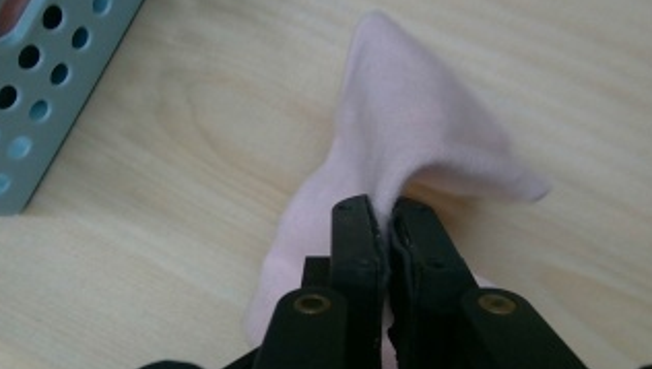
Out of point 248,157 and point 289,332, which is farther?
point 248,157

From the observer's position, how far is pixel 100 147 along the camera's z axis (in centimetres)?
18.4

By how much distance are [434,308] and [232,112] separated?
13.1cm

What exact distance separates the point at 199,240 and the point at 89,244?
4.4cm

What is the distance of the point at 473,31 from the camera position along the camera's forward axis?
180 mm

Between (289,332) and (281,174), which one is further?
(281,174)

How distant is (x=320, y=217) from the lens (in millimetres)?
164

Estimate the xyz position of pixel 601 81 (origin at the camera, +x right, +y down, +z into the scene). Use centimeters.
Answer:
(10.8, -4.0, 17.4)

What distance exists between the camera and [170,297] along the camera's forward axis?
0.175 meters

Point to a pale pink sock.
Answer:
[399, 135]

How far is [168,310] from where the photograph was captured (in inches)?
6.86

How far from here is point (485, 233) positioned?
170mm

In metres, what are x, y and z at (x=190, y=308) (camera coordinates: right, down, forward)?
(-0.052, 0.048, 0.174)

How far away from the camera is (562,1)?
179 millimetres

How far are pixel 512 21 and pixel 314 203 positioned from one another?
107mm

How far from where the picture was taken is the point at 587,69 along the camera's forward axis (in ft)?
0.574

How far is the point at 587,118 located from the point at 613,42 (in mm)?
33
